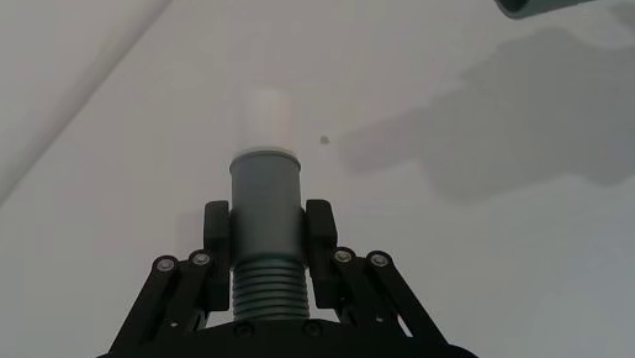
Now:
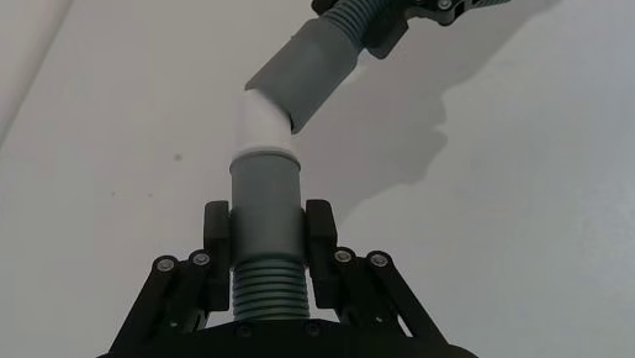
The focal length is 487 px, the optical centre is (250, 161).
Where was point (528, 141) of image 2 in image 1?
out of view
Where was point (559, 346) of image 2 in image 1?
out of view
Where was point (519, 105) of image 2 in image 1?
out of view
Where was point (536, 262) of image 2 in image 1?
out of view
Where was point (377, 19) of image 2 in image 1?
moved
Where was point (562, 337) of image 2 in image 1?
out of view
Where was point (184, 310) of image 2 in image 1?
on the gripper
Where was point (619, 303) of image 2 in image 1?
out of view
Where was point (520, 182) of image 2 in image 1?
out of view
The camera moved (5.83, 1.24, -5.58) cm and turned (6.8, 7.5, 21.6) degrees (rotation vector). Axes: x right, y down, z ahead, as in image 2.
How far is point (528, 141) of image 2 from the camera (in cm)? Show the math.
In image 1: out of view, so can't triangulate
Estimated depth ≈ 25.2 cm
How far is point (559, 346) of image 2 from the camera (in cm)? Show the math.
In image 1: out of view, so can't triangulate
Estimated depth ≈ 19.6 cm
